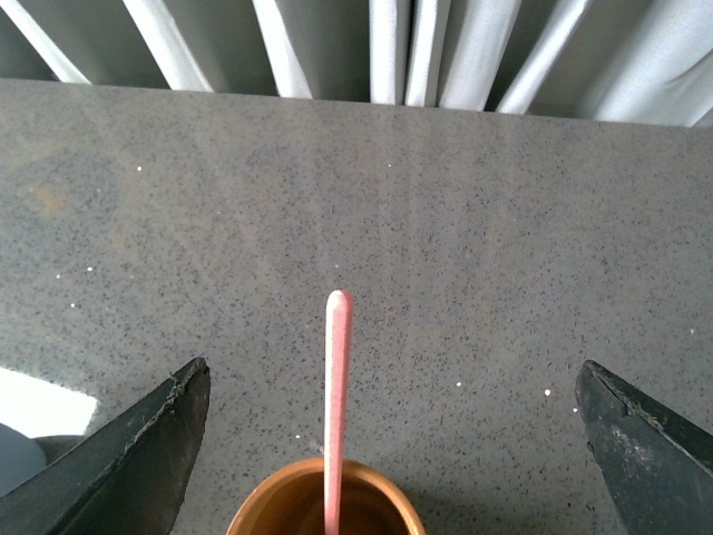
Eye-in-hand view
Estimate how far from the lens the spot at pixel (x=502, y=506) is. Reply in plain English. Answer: Approximately 11.0 inches.
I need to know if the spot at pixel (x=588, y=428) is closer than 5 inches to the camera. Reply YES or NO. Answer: YES
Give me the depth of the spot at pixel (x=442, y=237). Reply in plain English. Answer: Maybe 14.9 inches.
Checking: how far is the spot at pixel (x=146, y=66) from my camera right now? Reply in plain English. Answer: 20.1 inches, roughly.
